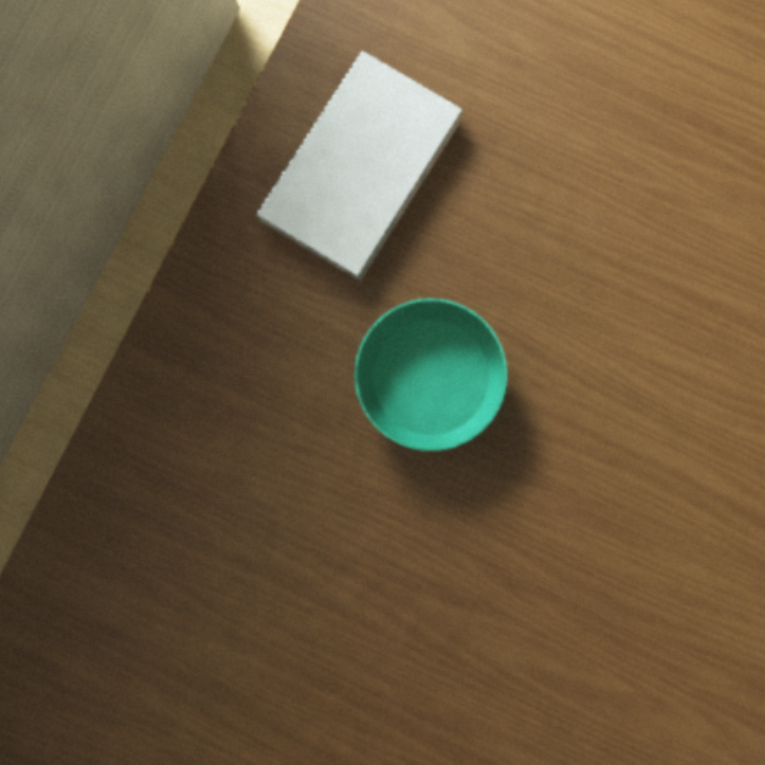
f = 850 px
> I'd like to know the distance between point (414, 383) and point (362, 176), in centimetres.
14.9
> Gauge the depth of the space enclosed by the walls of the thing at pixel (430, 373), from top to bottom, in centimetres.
2.9
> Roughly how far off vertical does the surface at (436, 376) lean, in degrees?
90
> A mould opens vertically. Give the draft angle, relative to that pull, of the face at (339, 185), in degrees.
90
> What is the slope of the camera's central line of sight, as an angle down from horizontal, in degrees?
85
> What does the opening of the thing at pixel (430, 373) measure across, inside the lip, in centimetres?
9.8
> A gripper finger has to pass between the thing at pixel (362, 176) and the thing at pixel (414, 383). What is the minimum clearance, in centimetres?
3.6
